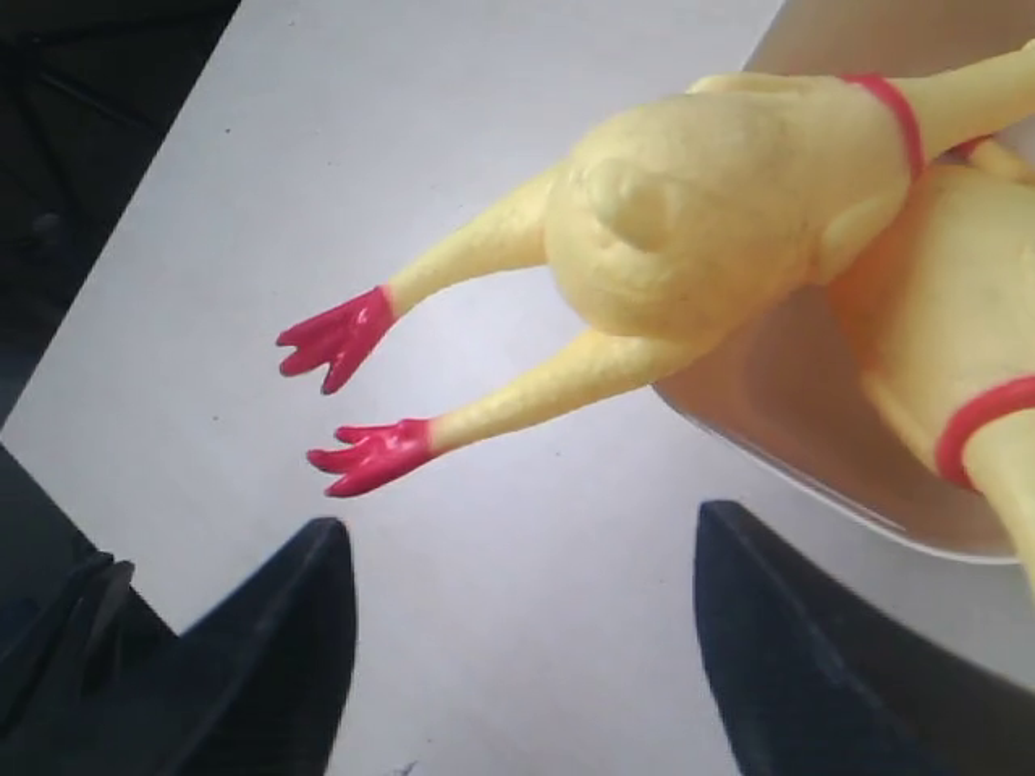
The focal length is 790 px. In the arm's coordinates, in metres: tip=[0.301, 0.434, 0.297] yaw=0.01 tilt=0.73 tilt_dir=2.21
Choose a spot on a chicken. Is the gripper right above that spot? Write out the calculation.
Chicken: pixel (712, 227)
Spot straight below the gripper: (795, 548)
Error right in the picture ~ 0.008 m (measured in the arm's xy plane; from this camera angle, the point appears left of the landing spot)
Error up in the picture ~ 0.093 m
Picture right, in the arm's axes = (cos(yaw), sin(yaw)) = (cos(0.01), sin(0.01)) = (1.000, 0.010)
Picture up, in the arm's axes = (-sin(yaw), cos(yaw)) = (-0.010, 1.000)
Move = error right * picture right + error up * picture up = 0.008 * (1.000, 0.010) + 0.093 * (-0.010, 1.000) = (0.007, 0.093) m
Target = tip + move = (0.301, 0.434) + (0.007, 0.093) = (0.308, 0.527) m
Length of the move = sqrt(0.007**2 + 0.093**2) = 0.093 m
Lined up (within 0.02 m)? 0.093 >= 0.02, so no
